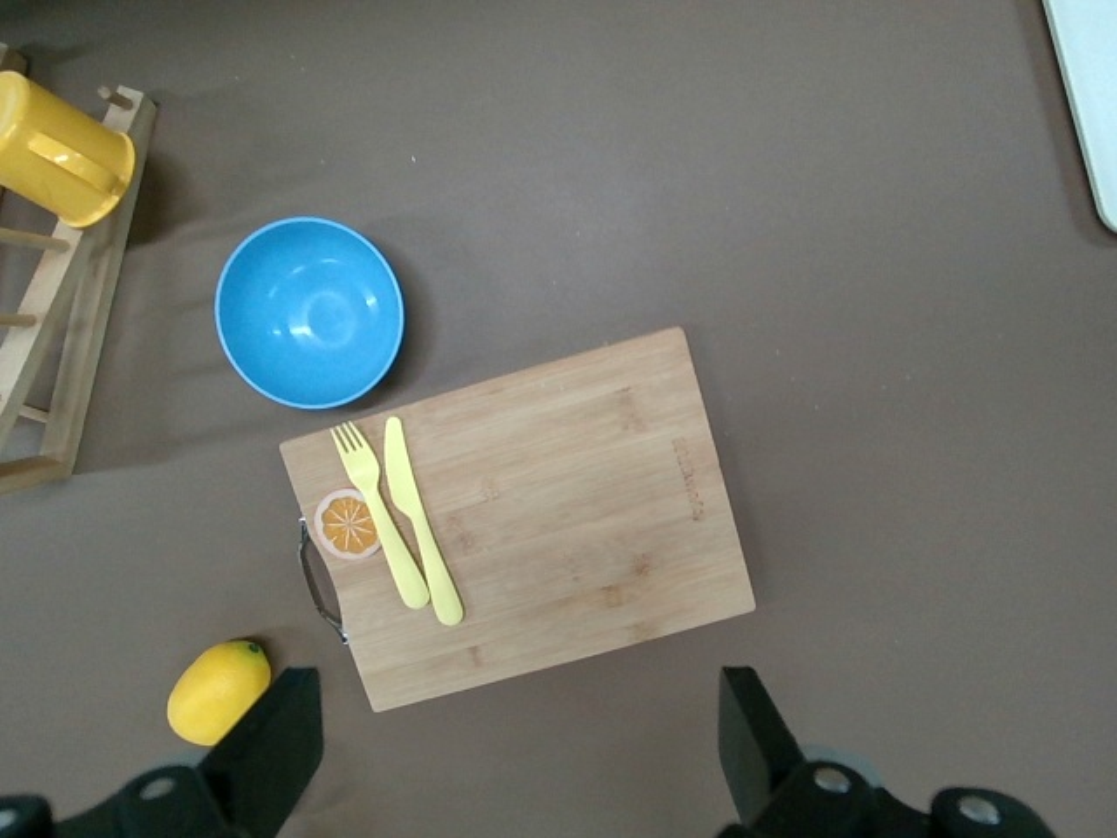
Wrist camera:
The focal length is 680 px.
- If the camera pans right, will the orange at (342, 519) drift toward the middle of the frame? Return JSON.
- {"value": "no"}
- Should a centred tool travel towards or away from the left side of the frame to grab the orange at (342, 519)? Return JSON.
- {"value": "towards"}
